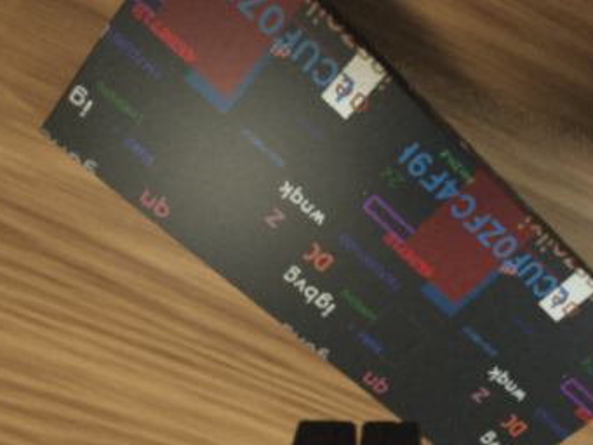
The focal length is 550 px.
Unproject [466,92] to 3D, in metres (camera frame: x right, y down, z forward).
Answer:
(0.070, -0.053, 0.225)

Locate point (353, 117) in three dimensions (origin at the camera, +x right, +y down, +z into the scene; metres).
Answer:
(0.021, -0.036, 0.196)

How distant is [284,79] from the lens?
0.198 meters

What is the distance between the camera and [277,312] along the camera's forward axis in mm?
227

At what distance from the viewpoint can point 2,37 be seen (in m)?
0.259

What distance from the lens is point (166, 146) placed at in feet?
0.703

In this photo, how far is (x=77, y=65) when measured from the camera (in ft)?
0.839

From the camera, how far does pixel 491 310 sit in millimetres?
208

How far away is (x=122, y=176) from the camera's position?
0.726ft

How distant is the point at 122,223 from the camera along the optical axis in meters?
0.276

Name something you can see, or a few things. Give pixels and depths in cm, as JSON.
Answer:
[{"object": "box", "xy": [345, 202], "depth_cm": 20.7}]
